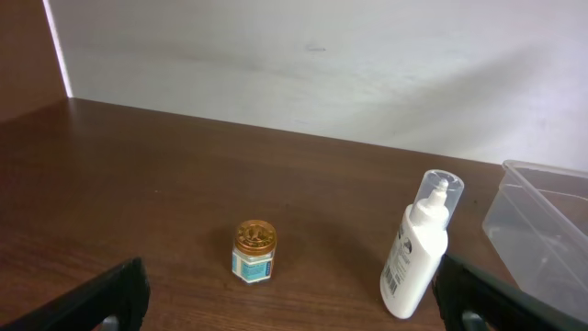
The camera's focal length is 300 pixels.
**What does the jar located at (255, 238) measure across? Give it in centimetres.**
It's about 3.8 cm across.

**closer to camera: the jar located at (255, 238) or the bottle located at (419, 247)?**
I'd say the bottle.

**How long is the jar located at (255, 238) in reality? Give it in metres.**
0.060 m, roughly.

